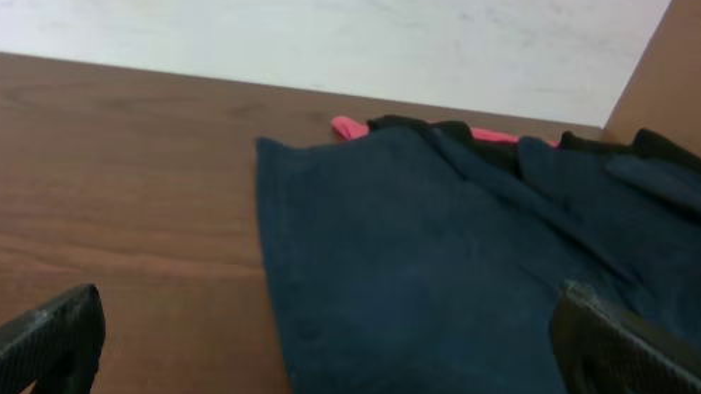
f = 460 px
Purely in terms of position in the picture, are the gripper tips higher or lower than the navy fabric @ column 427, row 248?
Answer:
Lower
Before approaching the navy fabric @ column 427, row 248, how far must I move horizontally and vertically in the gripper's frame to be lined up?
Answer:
Right: 3.1 in; down: 5.6 in
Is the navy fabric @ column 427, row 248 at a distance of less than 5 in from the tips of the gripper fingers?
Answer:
No
